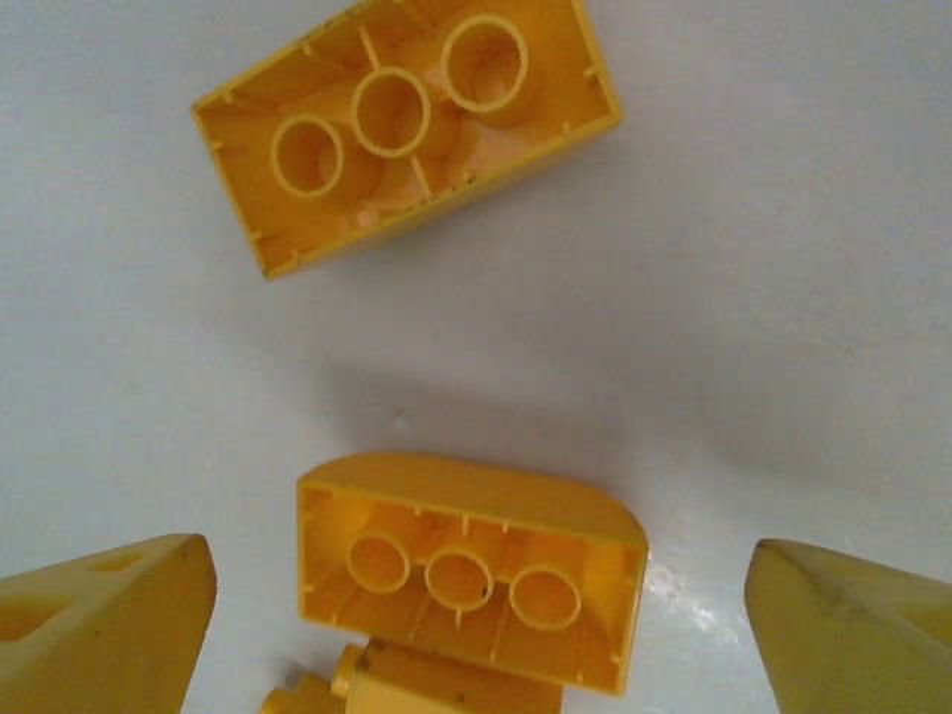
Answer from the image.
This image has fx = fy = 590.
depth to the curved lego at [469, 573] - 10.9 cm
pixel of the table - [775, 298]
